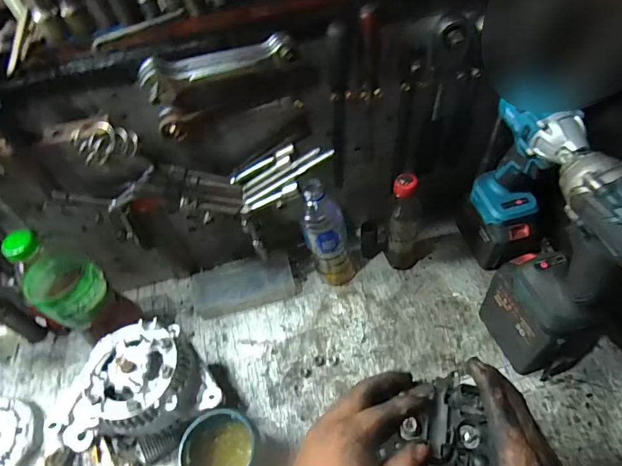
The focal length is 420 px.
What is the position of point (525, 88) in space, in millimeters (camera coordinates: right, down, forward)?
(262, -177, 504)

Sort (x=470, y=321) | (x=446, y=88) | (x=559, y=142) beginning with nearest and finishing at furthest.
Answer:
1. (x=559, y=142)
2. (x=446, y=88)
3. (x=470, y=321)

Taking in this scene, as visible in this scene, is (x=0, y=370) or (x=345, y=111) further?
(x=0, y=370)

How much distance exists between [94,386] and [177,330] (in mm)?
108

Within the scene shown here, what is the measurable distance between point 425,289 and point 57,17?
581 mm

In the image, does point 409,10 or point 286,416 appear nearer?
point 409,10

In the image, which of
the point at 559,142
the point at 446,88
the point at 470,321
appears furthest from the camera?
the point at 470,321

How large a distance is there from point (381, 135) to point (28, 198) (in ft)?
1.531

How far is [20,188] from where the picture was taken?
1.721ft

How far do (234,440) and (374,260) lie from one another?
1.146 feet

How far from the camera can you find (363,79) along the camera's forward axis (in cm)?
48.7

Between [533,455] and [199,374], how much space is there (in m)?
0.390

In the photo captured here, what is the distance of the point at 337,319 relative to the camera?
66.1cm

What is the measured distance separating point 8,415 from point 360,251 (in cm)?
56.5

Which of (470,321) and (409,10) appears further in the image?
(470,321)

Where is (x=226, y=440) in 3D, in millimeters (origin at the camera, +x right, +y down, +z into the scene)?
(-108, 265, 541)

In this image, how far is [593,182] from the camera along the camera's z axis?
0.356 m

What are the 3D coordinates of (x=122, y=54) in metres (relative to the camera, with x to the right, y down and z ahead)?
(-0.188, -0.178, 0.427)

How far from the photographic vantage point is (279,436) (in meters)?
0.563

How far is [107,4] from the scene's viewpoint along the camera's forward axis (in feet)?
1.288

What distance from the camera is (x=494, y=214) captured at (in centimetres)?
60.8

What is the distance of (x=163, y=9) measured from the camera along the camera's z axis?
0.404m

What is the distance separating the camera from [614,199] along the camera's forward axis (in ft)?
1.125
